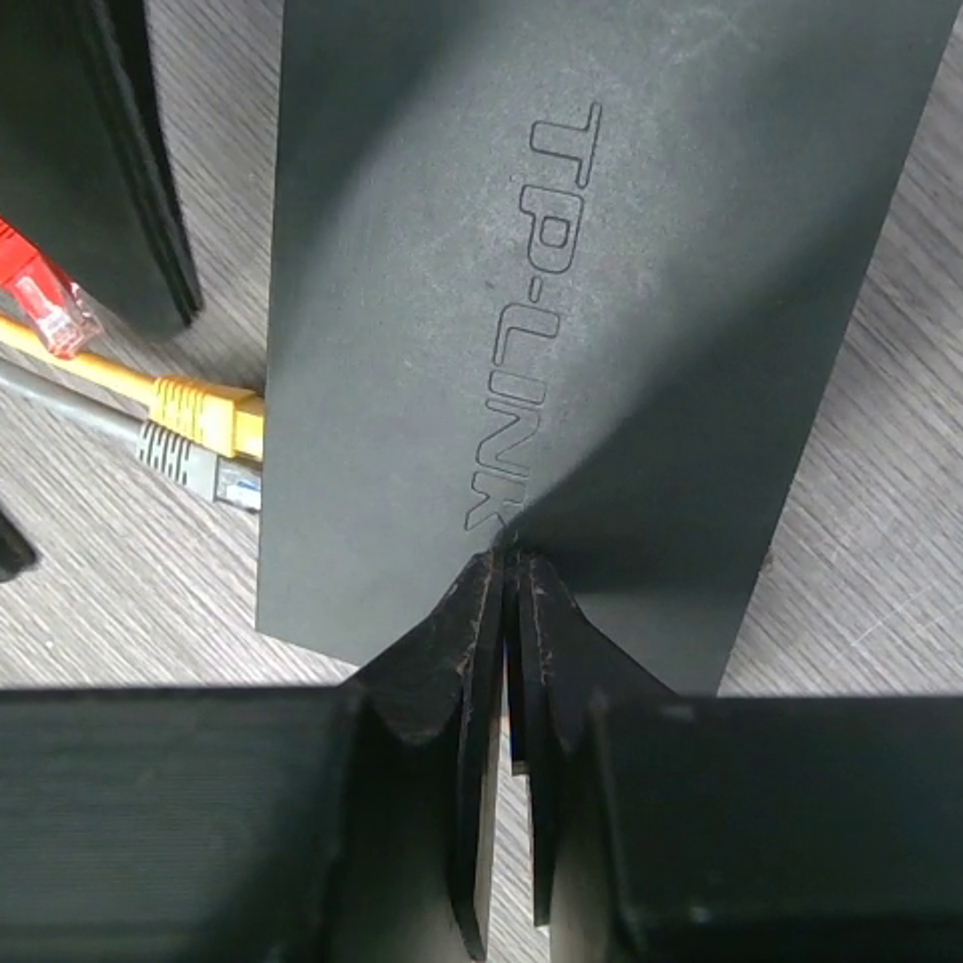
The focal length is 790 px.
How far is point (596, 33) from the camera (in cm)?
11.8
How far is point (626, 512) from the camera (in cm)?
14.2
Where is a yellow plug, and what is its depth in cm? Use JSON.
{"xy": [219, 416], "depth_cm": 16.7}
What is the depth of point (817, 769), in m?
0.032
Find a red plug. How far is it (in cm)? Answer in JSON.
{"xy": [53, 305], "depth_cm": 17.4}
